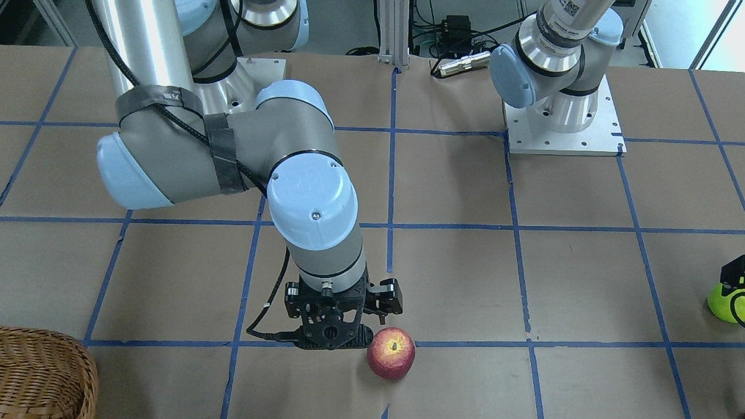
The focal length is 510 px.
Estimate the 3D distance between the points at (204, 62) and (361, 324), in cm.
68.8
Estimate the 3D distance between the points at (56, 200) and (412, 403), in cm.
77.3
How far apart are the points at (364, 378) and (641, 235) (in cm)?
59.1
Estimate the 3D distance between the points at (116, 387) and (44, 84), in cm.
75.1
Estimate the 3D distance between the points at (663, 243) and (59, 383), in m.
1.062
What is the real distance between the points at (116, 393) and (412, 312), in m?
0.482
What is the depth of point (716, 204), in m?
1.036
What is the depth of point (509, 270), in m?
0.937
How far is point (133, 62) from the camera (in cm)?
48.4
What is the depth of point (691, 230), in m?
0.995
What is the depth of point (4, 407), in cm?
75.3
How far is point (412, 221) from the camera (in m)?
0.978
